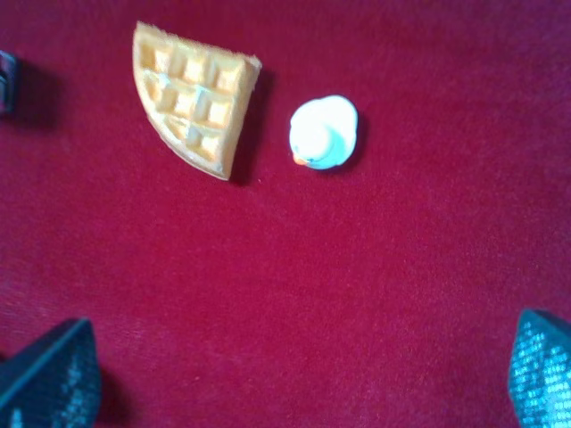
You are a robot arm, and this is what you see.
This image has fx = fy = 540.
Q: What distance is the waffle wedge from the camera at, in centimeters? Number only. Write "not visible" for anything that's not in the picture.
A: 35.7
